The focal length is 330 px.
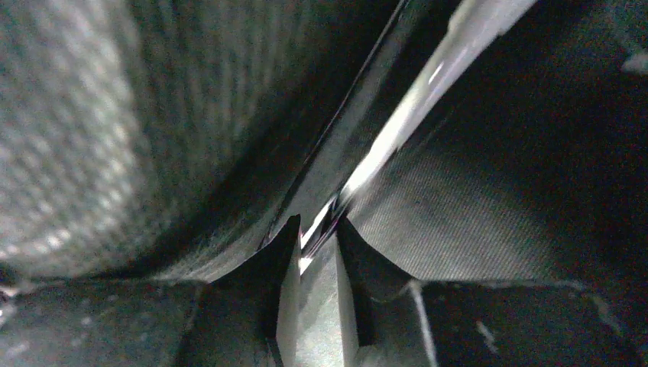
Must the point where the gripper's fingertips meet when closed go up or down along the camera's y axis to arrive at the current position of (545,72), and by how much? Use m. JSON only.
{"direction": "up", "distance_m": 0.062}

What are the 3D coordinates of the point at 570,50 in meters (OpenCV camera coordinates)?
(0.096, -0.052, 0.126)

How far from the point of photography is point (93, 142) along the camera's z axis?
0.073 meters

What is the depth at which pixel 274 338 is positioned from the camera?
0.065 meters

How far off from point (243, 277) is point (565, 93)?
13.7 cm

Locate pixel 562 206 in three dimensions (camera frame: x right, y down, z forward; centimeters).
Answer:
(9.7, 0.9, 13.3)

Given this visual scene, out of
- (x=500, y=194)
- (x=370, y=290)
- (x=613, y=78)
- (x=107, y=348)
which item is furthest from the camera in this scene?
(x=500, y=194)

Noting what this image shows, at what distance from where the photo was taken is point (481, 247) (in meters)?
0.152

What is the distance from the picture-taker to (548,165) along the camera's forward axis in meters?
0.134

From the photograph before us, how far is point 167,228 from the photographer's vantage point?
102mm

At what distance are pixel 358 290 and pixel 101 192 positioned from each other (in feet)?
0.223

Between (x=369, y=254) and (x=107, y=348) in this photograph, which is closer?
(x=107, y=348)

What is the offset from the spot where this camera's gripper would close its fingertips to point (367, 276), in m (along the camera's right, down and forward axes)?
(0.013, 0.005, -0.069)

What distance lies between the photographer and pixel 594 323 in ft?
0.104

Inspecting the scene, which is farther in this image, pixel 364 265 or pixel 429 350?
pixel 364 265

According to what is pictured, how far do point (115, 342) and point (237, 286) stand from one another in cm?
4.3

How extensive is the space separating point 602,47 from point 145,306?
0.529 feet

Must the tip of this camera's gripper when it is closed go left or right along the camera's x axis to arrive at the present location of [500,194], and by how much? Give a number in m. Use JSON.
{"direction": "right", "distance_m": 0.081}

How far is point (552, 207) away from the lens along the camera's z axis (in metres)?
0.135

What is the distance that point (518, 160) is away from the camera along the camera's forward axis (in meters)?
0.141

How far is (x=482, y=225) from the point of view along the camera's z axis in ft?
0.496

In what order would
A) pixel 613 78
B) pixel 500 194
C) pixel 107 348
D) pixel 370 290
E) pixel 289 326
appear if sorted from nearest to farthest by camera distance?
1. pixel 107 348
2. pixel 370 290
3. pixel 289 326
4. pixel 613 78
5. pixel 500 194

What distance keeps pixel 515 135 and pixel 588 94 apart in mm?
28

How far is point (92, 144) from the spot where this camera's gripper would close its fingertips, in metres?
0.094

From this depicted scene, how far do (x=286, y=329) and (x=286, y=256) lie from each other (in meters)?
0.020

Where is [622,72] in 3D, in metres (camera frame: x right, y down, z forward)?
(0.108, -0.040, 0.118)

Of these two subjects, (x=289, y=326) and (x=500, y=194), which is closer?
(x=289, y=326)
